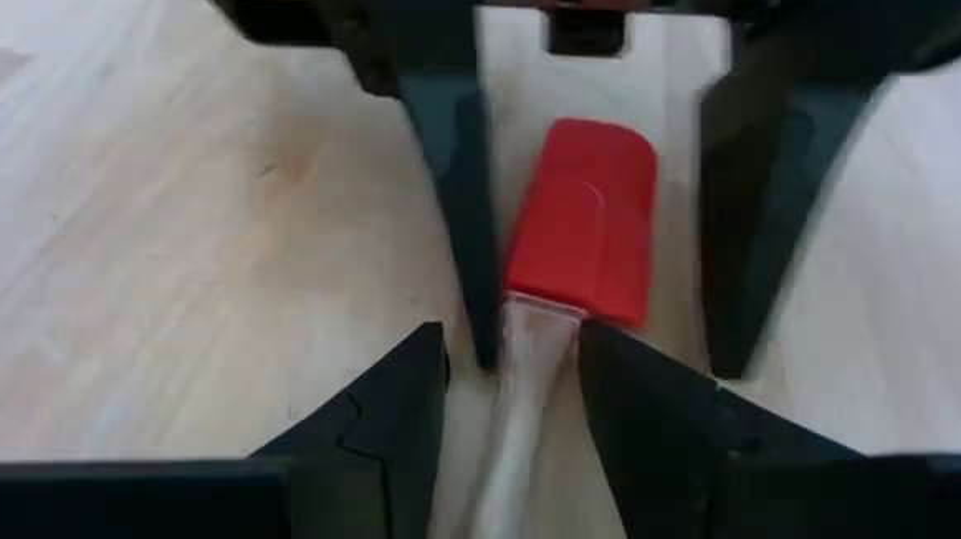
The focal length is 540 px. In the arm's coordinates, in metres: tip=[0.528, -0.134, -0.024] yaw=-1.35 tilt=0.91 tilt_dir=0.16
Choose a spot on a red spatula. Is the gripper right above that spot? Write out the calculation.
Red spatula: pixel (579, 252)
Where the gripper would land: (503, 340)
Error right in the image ≈ 0.017 m
Error up in the image ≈ 0.020 m
Image right, in the arm's axes = (cos(yaw), sin(yaw)) = (cos(-1.35), sin(-1.35)) = (0.219, -0.976)
Image up, in the arm's axes = (-sin(yaw), cos(yaw)) = (0.976, 0.219)
Move = error right × image right + error up × image up = 0.017 × (0.219, -0.976) + 0.020 × (0.976, 0.219) = (0.023, -0.012) m
Goal = tip + move = (0.528, -0.134) + (0.023, -0.012) = (0.551, -0.146) m
Distance to move = √(0.023² + (-0.012)²) = 0.026 m
Lined up (within 0.02 m)? 0.026 ≥ 0.02, so no
